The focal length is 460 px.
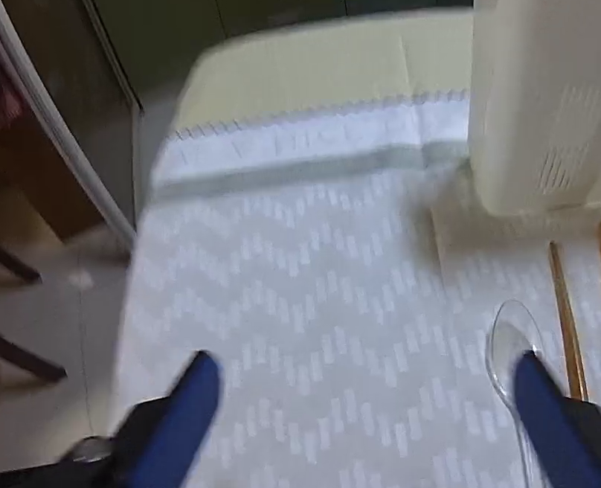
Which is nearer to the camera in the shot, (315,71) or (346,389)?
(346,389)

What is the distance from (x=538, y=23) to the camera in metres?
0.147

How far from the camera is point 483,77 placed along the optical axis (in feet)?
0.639

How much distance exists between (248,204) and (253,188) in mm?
14

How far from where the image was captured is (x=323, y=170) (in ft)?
0.981

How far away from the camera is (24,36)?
79.8 centimetres

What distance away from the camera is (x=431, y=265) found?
24.0 centimetres

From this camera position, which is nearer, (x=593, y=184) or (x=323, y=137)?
(x=593, y=184)

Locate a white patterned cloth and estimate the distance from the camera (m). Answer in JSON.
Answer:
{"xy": [340, 320], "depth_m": 0.233}

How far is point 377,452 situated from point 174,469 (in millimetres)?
129

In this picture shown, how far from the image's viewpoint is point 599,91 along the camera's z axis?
0.170 m

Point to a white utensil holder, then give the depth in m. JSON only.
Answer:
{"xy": [593, 74], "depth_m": 0.163}

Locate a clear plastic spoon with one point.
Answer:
(511, 342)

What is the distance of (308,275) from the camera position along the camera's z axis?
0.830ft

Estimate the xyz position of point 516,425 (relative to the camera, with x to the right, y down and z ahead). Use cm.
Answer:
(9.6, 8.4, 18.0)

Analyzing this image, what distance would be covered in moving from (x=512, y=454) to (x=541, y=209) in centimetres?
14.6

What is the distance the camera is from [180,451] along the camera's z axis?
0.090 metres

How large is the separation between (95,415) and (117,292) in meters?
0.354

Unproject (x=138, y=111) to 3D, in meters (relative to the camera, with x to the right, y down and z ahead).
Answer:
(-0.654, -0.518, 1.691)

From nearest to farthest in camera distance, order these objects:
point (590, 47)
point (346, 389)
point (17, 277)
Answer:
point (590, 47), point (346, 389), point (17, 277)
